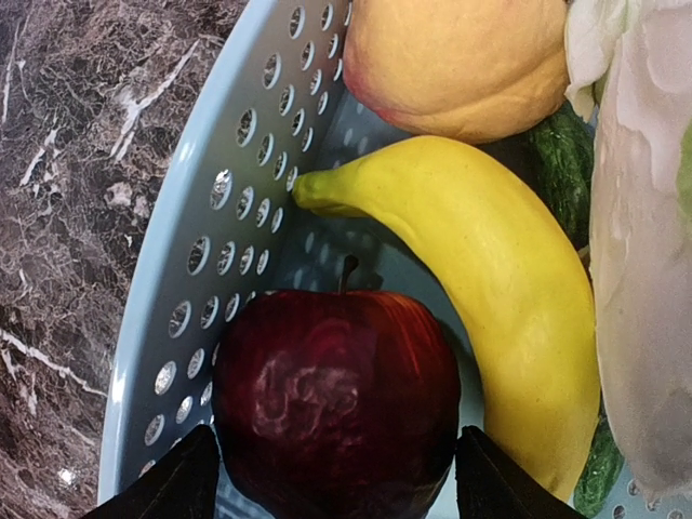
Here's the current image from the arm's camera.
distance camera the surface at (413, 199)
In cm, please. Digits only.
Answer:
8.9
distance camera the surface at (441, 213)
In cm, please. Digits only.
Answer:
8.5
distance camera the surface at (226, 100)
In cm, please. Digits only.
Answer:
6.5
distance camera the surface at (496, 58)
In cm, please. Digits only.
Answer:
7.7
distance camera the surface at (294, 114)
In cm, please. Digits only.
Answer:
10.2
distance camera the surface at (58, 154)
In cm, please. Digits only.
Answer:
15.4
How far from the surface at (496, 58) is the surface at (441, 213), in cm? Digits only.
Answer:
4.3
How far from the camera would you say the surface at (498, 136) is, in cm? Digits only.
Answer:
10.5
